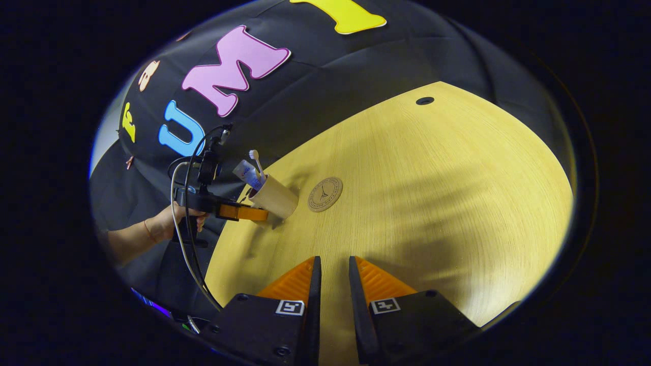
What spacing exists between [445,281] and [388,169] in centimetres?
22.0

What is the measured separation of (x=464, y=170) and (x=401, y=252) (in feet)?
0.51

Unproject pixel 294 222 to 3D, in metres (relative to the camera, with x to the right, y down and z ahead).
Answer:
(-0.070, 0.086, 0.346)

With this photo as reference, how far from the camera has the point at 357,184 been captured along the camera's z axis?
29.9 centimetres

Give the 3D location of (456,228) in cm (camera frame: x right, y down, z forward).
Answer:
(14.7, 5.2, 13.7)

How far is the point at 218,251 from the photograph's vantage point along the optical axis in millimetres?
592

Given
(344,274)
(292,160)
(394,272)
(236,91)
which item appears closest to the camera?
(394,272)

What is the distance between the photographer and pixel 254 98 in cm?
44.2

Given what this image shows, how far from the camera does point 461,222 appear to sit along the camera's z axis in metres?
0.14

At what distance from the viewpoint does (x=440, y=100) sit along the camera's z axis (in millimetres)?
284

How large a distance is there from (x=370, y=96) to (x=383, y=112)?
10.7cm

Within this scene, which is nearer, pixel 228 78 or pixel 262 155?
pixel 228 78

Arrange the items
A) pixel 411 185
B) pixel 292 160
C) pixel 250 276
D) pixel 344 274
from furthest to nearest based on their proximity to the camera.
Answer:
pixel 292 160, pixel 250 276, pixel 411 185, pixel 344 274

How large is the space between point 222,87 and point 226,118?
15.2 centimetres

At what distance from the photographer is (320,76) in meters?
0.40

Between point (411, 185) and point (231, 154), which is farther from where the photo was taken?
point (231, 154)

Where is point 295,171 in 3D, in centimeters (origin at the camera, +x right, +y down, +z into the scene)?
(-10.0, -6.0, 52.1)

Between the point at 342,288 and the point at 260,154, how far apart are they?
0.69 metres

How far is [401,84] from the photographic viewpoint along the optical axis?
1.310 feet

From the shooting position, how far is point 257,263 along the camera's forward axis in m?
0.34

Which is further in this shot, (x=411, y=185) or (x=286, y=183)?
(x=286, y=183)

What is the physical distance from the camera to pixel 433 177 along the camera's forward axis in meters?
0.20

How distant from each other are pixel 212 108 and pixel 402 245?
719mm
